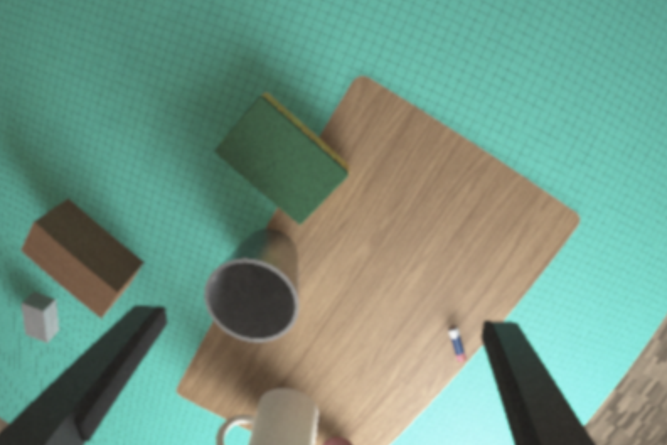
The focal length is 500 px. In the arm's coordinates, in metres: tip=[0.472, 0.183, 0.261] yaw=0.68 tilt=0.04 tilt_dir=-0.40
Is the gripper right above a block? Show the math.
Block: at (81, 257)
Where the gripper would land: (356, 94)
Gap right in the image: about -0.253 m
Gap up in the image: about -0.138 m
Image right, in the arm's axes = (cos(yaw), sin(yaw)) = (cos(0.68), sin(0.68)) = (0.778, 0.629)
Image up, in the arm's axes = (-sin(yaw), cos(yaw)) = (-0.629, 0.778)
Move = gap right * image right + gap up * image up = -0.253 * (0.778, 0.629) + (-0.138) * (-0.629, 0.778) = (-0.110, -0.267) m
Goal = tip + move = (0.472, 0.183) + (-0.110, -0.267) = (0.362, -0.084) m
Length of the move = sqrt((-0.110)^2 + (-0.267)^2) = 0.289 m
Lined up (within 0.02 m)? 0.289 >= 0.02, so no
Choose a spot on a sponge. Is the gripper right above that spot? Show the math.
Sponge: at (283, 159)
Where the gripper would land: (356, 94)
Gap right in the image: about -0.060 m
Gap up in the image: about -0.052 m
Image right, in the arm's axes = (cos(yaw), sin(yaw)) = (cos(0.68), sin(0.68)) = (0.778, 0.629)
Image up, in the arm's axes = (-sin(yaw), cos(yaw)) = (-0.629, 0.778)
Move = gap right * image right + gap up * image up = -0.060 * (0.778, 0.629) + (-0.052) * (-0.629, 0.778) = (-0.014, -0.078) m
Goal = tip + move = (0.472, 0.183) + (-0.014, -0.078) = (0.458, 0.105) m
Length of the move = sqrt((-0.014)^2 + (-0.078)^2) = 0.079 m
Lined up (within 0.02 m)? 0.079 >= 0.02, so no
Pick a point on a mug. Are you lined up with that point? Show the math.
Mug: at (280, 439)
Where the gripper would land: (356, 94)
Gap right in the image: about -0.069 m
Gap up in the image: about -0.322 m
Image right, in the arm's axes = (cos(yaw), sin(yaw)) = (cos(0.68), sin(0.68)) = (0.778, 0.629)
Image up, in the arm's axes = (-sin(yaw), cos(yaw)) = (-0.629, 0.778)
Move = gap right * image right + gap up * image up = -0.069 * (0.778, 0.629) + (-0.322) * (-0.629, 0.778) = (0.149, -0.294) m
Goal = tip + move = (0.472, 0.183) + (0.149, -0.294) = (0.621, -0.111) m
Length of the move = sqrt(0.149^2 + (-0.294)^2) = 0.330 m
Lined up (within 0.02 m)? 0.330 >= 0.02, so no
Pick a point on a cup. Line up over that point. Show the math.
Cup: at (256, 289)
Where the gripper would land: (356, 94)
Gap right in the image: about -0.091 m
Gap up in the image: about -0.179 m
Image right, in the arm's axes = (cos(yaw), sin(yaw)) = (cos(0.68), sin(0.68)) = (0.778, 0.629)
Image up, in the arm's axes = (-sin(yaw), cos(yaw)) = (-0.629, 0.778)
Move = gap right * image right + gap up * image up = -0.091 * (0.778, 0.629) + (-0.179) * (-0.629, 0.778) = (0.042, -0.197) m
Goal = tip + move = (0.472, 0.183) + (0.042, -0.197) = (0.514, -0.014) m
Length of the move = sqrt(0.042^2 + (-0.197)^2) = 0.201 m
Lined up to begin with (within 0.02 m)? 0.201 >= 0.02, so no
